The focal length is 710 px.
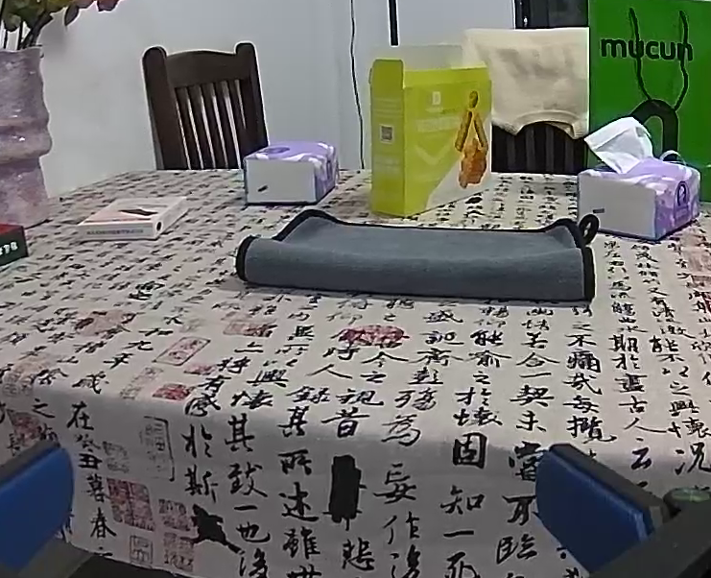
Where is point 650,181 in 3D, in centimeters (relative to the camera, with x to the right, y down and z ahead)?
(30.3, -10.8, 68.3)

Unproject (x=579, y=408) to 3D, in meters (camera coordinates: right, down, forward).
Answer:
(0.125, 0.067, 0.382)

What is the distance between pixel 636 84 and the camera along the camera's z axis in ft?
2.786

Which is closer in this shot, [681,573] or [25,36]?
[681,573]

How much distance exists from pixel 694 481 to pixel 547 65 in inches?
59.95

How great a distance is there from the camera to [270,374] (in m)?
0.439

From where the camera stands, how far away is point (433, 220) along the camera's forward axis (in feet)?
2.634

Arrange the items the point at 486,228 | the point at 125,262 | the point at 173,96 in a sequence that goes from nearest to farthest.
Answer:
the point at 125,262 → the point at 486,228 → the point at 173,96

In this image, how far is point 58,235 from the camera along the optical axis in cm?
81.9

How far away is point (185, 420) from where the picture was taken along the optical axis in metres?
0.403

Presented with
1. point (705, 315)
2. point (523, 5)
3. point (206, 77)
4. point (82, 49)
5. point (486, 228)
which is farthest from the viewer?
point (523, 5)

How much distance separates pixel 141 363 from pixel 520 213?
0.512 metres

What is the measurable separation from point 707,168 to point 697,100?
0.091 m

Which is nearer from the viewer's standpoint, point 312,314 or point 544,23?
point 312,314

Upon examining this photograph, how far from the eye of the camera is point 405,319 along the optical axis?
1.716ft

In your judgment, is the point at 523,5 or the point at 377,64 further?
the point at 523,5

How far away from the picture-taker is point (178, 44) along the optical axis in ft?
4.625

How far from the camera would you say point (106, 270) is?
26.34 inches

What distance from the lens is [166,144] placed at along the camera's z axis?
135.2 cm

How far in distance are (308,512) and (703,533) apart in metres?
0.335

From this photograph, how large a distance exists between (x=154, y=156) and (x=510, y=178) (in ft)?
2.349

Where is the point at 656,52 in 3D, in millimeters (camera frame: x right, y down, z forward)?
(392, -301, 826)

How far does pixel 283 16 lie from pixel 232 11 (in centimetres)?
29.4
